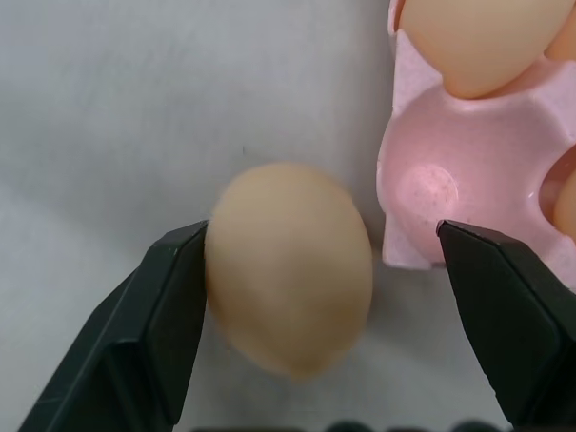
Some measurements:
Which object has the greater depth, the spot at pixel [122, 141] or the spot at pixel [551, 345]?
spot at pixel [122, 141]
Roughly how much farther back than the spot at pixel [167, 294] is the spot at pixel [539, 230] (centimetres)? Just the number.
3.2
Work out how far the spot at pixel [48, 397] is from the camera's viewpoint. Report lengths in centimetres. Just the number.
5.4
What distance separates the spot at pixel [259, 407] from the camera (centimetres)? Just the number.
10.1
How far away does the spot at pixel [490, 131] sit from the point where this was shot (centimetres)? Just the number.
10.0
Find the distance between the spot at pixel [551, 345] and the spot at pixel [48, 397]. Report lengths in centimetres. Just the number.
7.9
dist the spot at pixel [490, 131] to the spot at pixel [122, 141] (centimetres)? Just the number.
10.4
